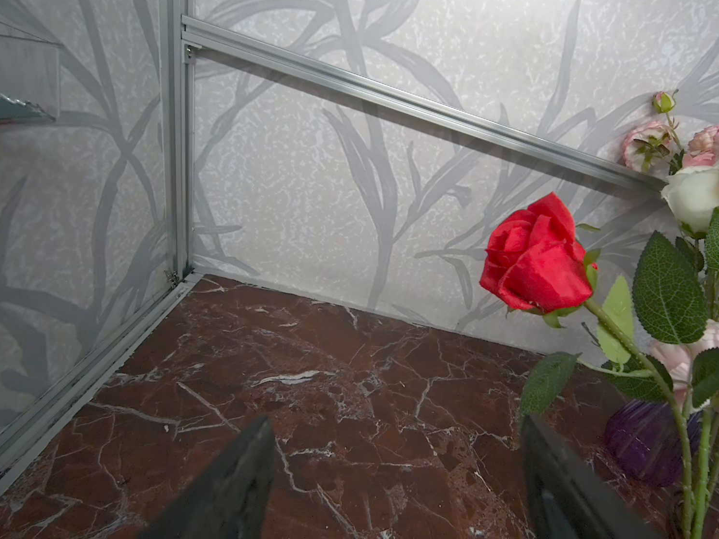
In the wrist-mounted camera's picture, how far above or below the tool's aim does the flower located at (535, 269) appear? [mm] Number only. Use signs: + is down.
=> -9
is the flower located at (535, 269) more right than the gripper fingers
Yes or no?
=> Yes
For alignment with the leaf located at (670, 306), would you move the gripper left or right?
=> right
Moving forward 170 mm along where it's aimed, does the hand stay short of the leaf located at (670, 306)? Yes or no?
=> No
